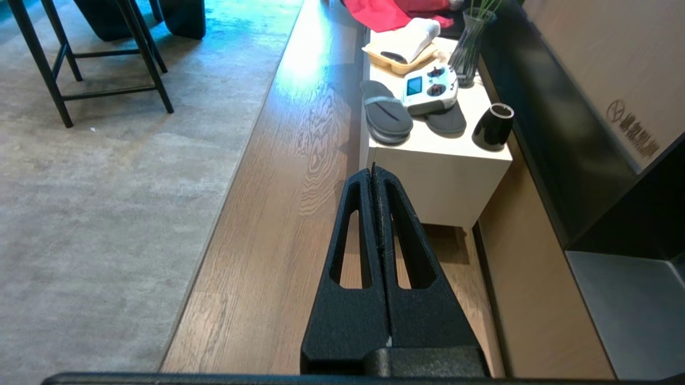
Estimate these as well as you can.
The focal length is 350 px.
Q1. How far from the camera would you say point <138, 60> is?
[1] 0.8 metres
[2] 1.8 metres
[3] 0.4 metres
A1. 2

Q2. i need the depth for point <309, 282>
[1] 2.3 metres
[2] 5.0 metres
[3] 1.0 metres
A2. 3

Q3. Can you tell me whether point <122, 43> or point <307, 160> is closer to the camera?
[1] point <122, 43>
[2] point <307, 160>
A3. 2

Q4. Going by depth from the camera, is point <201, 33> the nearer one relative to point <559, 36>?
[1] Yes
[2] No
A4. 2

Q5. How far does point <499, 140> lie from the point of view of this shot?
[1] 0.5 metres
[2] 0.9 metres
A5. 2

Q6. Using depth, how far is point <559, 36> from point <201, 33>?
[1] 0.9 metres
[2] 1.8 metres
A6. 2

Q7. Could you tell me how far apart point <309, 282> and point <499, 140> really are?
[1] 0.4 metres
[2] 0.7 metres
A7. 2

